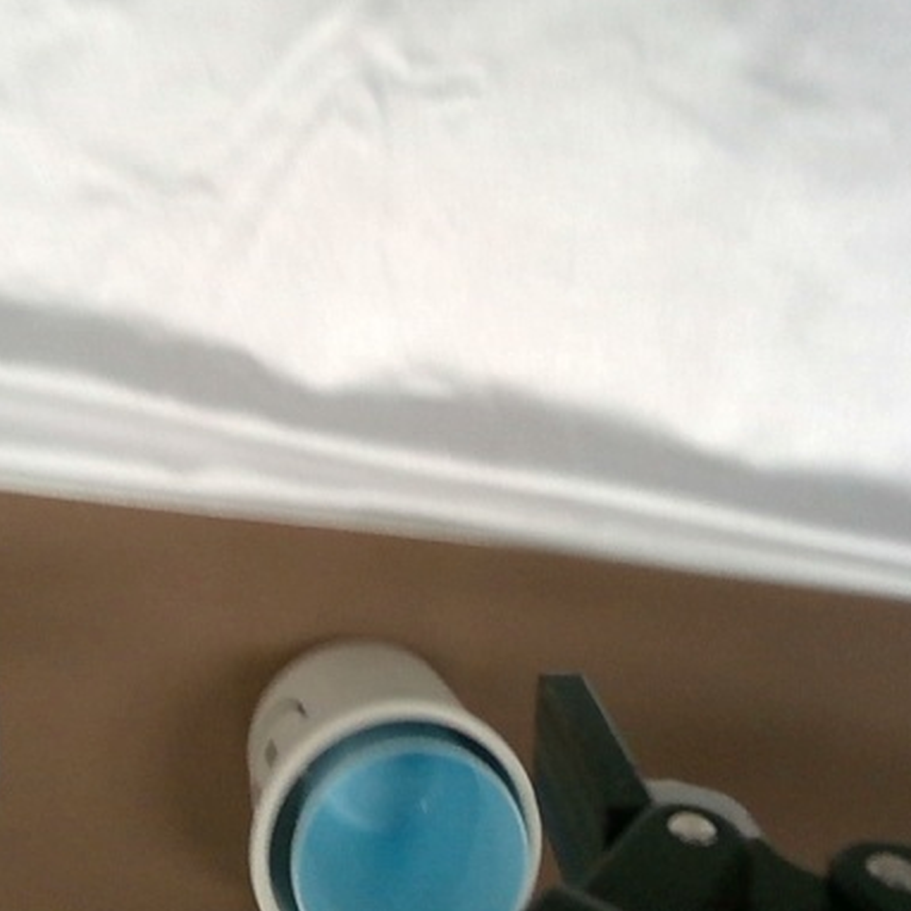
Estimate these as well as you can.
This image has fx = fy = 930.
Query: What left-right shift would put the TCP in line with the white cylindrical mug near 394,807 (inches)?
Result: 1.3 inches to the right
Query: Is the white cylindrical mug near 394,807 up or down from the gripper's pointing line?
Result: down
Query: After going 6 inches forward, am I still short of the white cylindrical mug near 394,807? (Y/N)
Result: N
